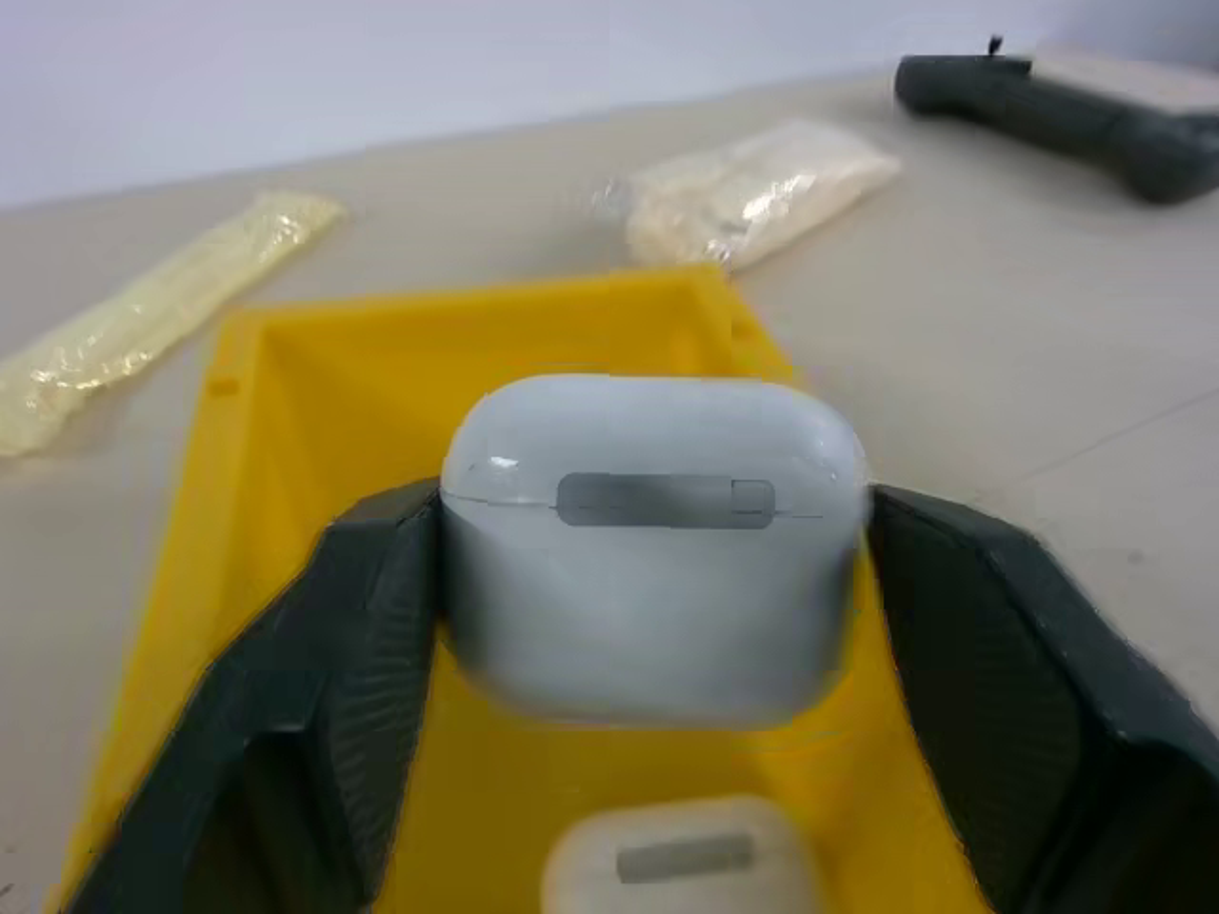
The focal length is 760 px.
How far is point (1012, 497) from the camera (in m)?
0.24
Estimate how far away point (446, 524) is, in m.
0.09
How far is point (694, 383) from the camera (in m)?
0.09
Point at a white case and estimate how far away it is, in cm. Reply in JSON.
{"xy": [652, 541], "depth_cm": 8.5}
